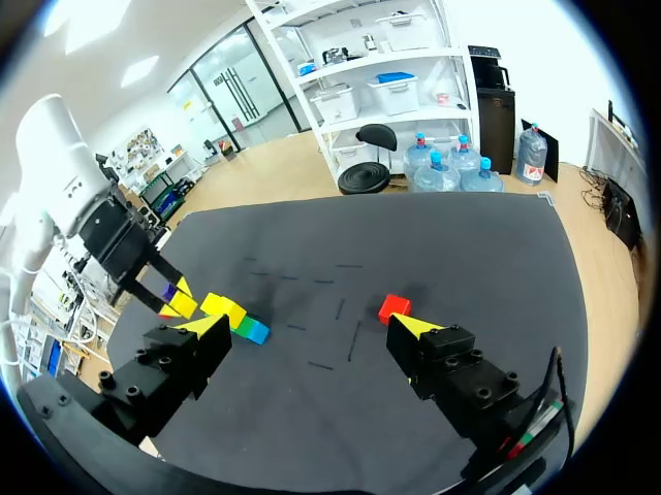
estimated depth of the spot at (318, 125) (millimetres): 1413
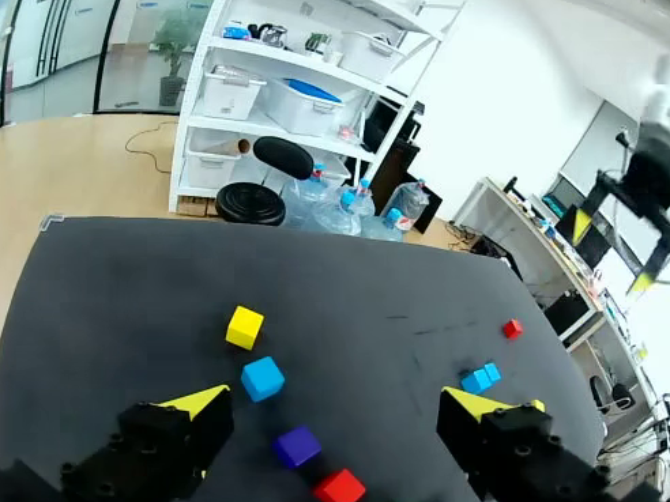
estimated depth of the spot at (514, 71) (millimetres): 1770
